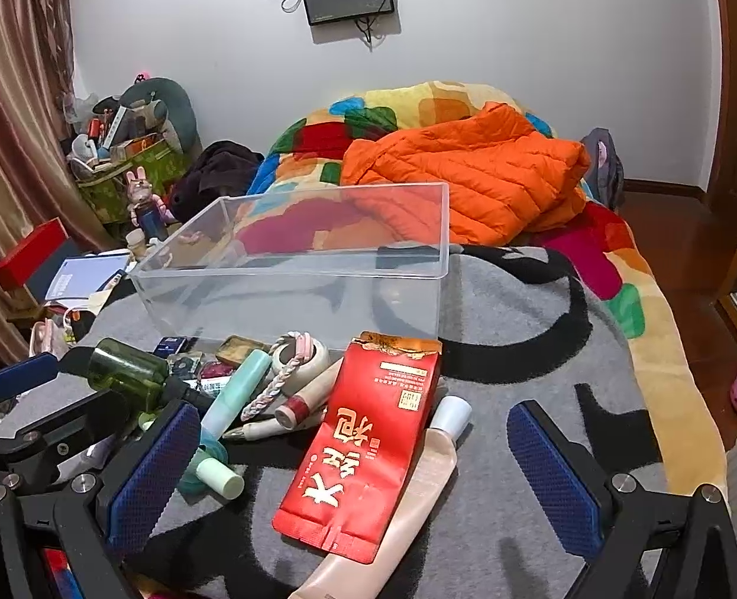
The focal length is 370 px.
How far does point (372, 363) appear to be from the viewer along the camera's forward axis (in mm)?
206

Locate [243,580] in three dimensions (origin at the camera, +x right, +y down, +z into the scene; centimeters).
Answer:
(-6.0, 14.0, 13.4)

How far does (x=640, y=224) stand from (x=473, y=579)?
1.917 meters

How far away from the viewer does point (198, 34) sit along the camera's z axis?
1356mm

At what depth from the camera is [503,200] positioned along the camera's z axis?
1.669ft

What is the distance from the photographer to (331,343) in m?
0.271

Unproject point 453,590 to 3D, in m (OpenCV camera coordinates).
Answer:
(0.041, 0.134, 0.126)

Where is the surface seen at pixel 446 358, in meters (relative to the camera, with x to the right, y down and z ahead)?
(0.056, 0.042, 0.253)

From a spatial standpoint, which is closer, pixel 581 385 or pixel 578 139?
pixel 581 385

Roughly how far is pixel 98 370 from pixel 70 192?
1.909 metres

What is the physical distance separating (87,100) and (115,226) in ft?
2.666

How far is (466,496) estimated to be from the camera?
0.549 feet

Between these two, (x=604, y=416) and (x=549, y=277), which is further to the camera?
(x=549, y=277)

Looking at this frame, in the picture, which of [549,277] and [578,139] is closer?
[549,277]

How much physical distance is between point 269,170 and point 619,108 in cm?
178.7

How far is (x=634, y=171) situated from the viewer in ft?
5.243

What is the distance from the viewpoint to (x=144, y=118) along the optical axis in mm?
1484

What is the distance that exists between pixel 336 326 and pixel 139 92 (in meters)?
2.048

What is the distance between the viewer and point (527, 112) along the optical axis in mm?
891

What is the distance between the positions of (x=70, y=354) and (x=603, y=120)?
2.182 m

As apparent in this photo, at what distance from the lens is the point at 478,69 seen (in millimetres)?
1428

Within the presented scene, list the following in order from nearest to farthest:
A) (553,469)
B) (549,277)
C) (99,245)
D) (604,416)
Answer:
(553,469), (604,416), (549,277), (99,245)

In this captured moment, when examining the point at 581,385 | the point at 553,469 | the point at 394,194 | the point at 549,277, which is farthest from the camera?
the point at 394,194
